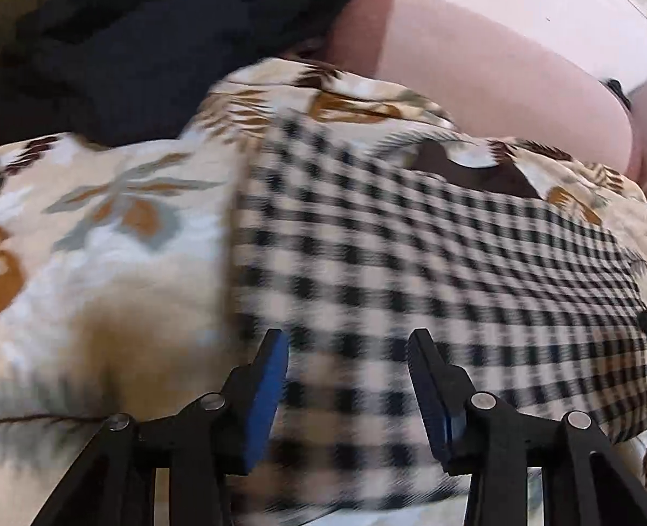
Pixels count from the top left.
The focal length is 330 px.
**Question:** From this vantage point, how far off is point (x=259, y=476)? Roughly is fine.
**Answer:** 0.14 m

**Question:** How far is point (x=308, y=137) away from point (x=259, y=476)? Roughly is fine.
**Answer:** 0.24 m

**Question:** Estimate the depth separation of point (x=262, y=198) relative to point (x=551, y=435). Roughly is fine.
**Answer:** 0.15 m

**Question:** Tell me how far into the scene point (x=528, y=164) sits, measured from the camera. Roughly is fine.
**Answer:** 0.48 m

**Question:** What distance separates point (x=308, y=137) from the camera? Roughly is fine.
**Answer:** 0.25 m

**Question:** quick check: point (x=119, y=350) or point (x=177, y=142) closer to cam?
**Answer:** point (x=119, y=350)

